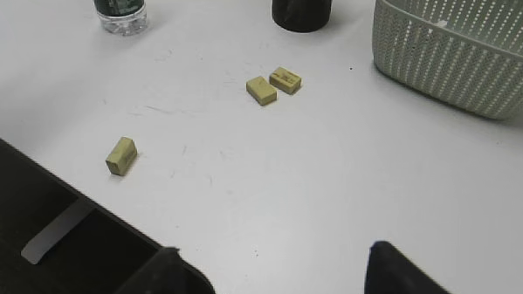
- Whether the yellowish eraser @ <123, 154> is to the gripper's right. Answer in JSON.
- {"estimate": false}
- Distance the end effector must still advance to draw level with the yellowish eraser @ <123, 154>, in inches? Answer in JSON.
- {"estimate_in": 11}
